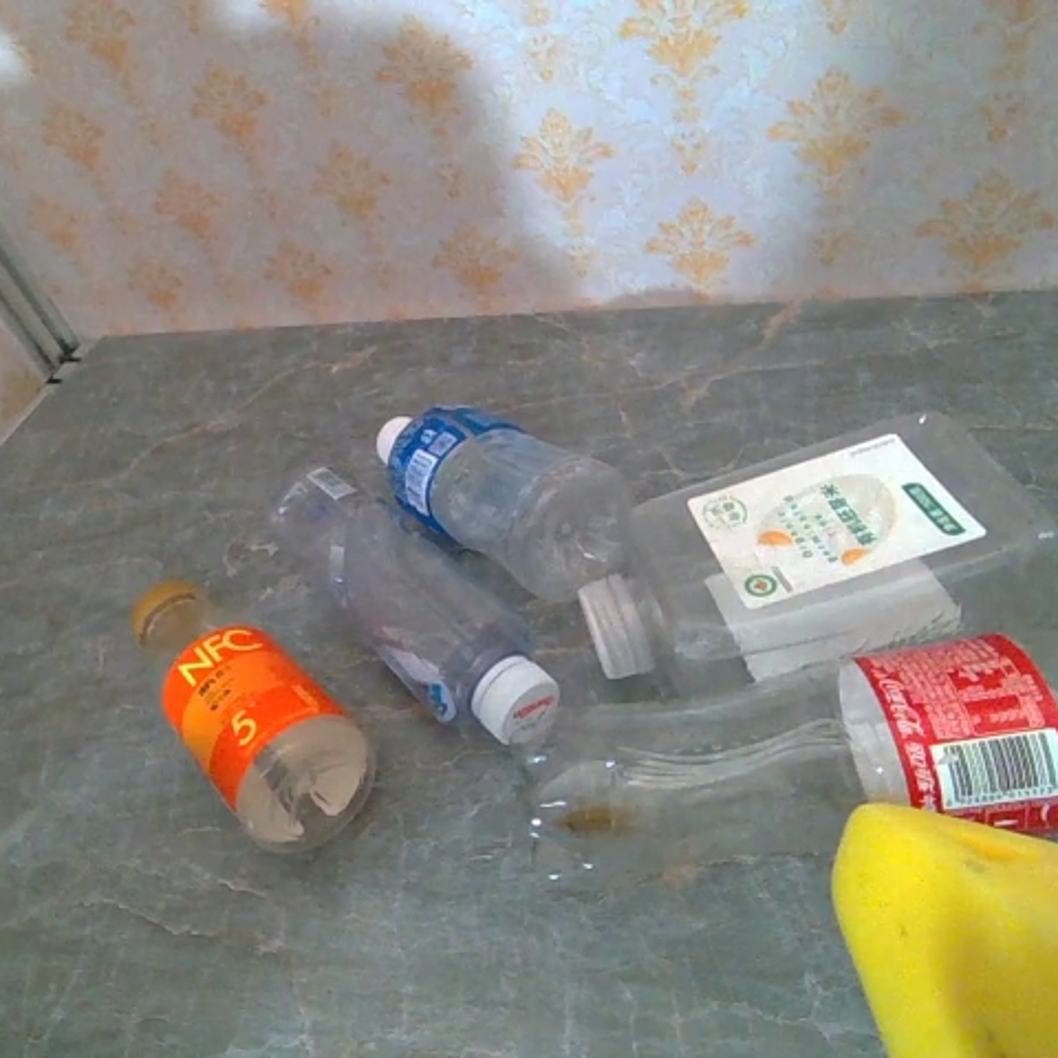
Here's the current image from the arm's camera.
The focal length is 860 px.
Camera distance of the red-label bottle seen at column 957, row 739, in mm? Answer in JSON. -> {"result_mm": 250}
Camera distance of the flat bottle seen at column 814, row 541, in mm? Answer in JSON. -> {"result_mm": 322}
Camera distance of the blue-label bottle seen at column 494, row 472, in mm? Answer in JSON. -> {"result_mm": 377}
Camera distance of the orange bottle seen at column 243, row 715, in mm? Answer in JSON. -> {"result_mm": 334}
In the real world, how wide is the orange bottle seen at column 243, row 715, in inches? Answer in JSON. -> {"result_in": 2}
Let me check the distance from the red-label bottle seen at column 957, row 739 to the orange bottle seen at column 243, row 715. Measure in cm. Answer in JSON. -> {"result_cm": 24}
